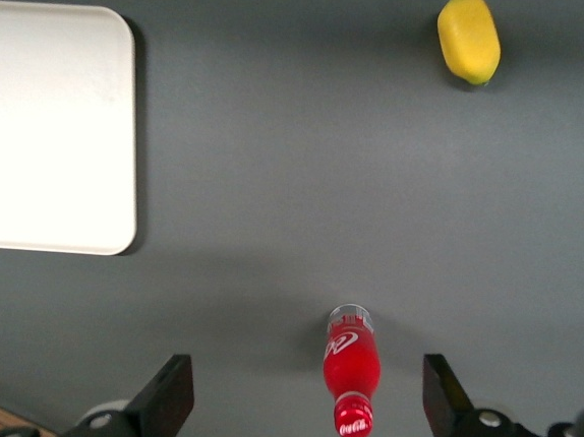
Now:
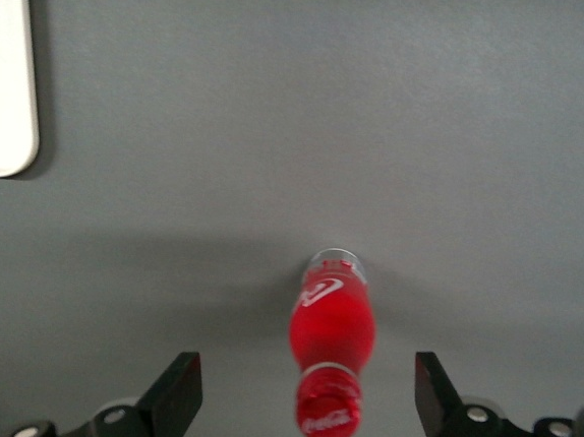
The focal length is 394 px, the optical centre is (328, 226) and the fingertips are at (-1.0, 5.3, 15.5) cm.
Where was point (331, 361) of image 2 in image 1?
[353, 390]
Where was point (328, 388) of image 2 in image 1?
[352, 407]
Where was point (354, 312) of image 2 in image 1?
[366, 356]
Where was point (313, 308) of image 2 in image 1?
[340, 355]
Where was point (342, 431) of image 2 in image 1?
[361, 433]
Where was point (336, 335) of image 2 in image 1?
[355, 373]
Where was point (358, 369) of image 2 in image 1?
[370, 395]
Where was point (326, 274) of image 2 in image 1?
[345, 328]
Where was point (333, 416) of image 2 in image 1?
[356, 423]
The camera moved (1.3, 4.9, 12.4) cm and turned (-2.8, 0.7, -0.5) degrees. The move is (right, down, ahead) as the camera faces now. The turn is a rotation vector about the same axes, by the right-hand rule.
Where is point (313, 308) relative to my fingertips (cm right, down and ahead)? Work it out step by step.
In image 1: (340, 355)
Lens distortion: small
Without the rotation = (340, 355) rotated by (2.8, -0.7, 0.5) degrees = (334, 334)
Disparity in y = 334 − 308 = 26 px
Pixels from centre = 334 − 226 = 108 px
Depth = (focal length × move down − pixels from centre × move ahead) / disparity = (394 × 4.9 − 108 × 12.4) / 26 = (1930.6 − 1339.2) / 26 = 591.4 / 26 = 22.7 cm
Right of the camera = (x − centre x) × depth / focal length = (313 − 328) × 22.7 / 394 = -0.9 cm
Down from the camera = (y − centre y) × depth / focal length = (308 − 226) × 22.7 / 394 = 4.7 cm
From the fingertips = (right, down, depth) − fingertips = (-0.9, 4.7, 22.7) − (-1.0, 5.3, 15.5) = (0.1, -0.6, 7.2) cm
Would the fingertips close on that exact spot? no
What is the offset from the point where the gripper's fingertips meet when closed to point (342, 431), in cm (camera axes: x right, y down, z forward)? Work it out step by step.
In image 1: (361, 433)
Lens distortion: small, but the shift is too small to rely on once the turn is undone
Estimated depth ≈ 15.9 cm
Right of the camera = (x − centre x) × depth / focal length = (342 − 328) × 15.9 / 394 = 0.6 cm
Down from the camera = (y − centre y) × depth / focal length = (431 − 226) × 15.9 / 394 = 8.3 cm
From the fingertips = (right, down, depth) − fingertips = (0.6, 8.3, 15.9) − (-1.0, 5.3, 15.5) = (1.6, 3.0, 0.4) cm
Would the fingertips close on that exact spot? no
